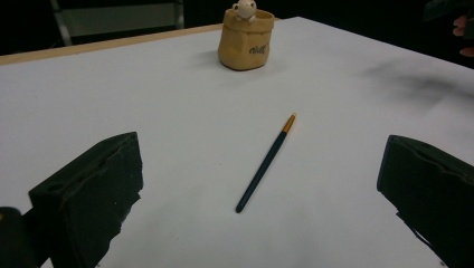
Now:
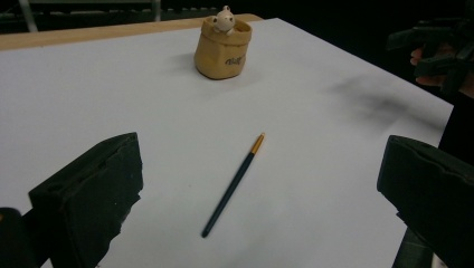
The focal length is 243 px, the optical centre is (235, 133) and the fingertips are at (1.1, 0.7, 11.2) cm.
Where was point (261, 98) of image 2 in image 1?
[288, 85]
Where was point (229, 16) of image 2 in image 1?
[250, 2]
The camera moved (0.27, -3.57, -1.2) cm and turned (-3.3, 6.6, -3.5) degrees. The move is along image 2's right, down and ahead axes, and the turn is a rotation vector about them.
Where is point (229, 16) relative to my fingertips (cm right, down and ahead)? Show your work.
Match in image 1: (250, 2)
Lens distortion: small
Without the rotation = (250, 2) rotated by (3.3, -6.6, 3.5) degrees = (231, -16)
Shift in y = -16 - 16 = -32 px
Pixels from centre = -16 - 133 = -149 px
Depth = (focal length * move down - pixels from centre * move ahead) / shift = (243 * (-3.57) - (-149) * (-1.2)) / (-32) = (-867.51 - 178.8) / (-32) = -1046.31 / (-32) = 32.7 cm
Right of the camera ~ -0.8 cm
Down from the camera ~ -16.0 cm
From the fingertips = (right, down, depth) - fingertips = (-0.8, -16.0, 32.7) - (1.1, 0.7, 11.2) = (-1.9, -16.7, 21.5) cm
Between the fingers? no
